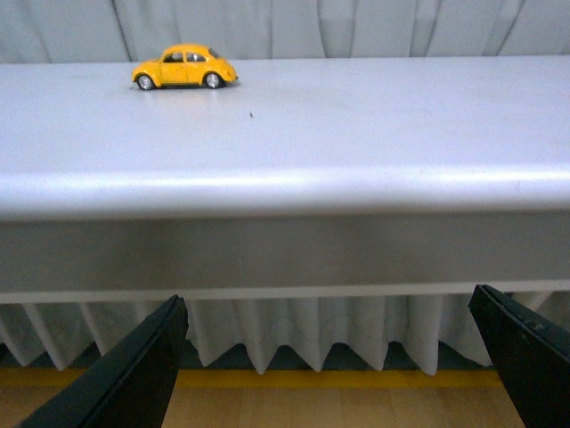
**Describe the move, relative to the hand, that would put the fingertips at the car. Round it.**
For the jaws to reach the car, they need to travel 0.12 metres left, 0.02 metres up and 0.34 metres forward.

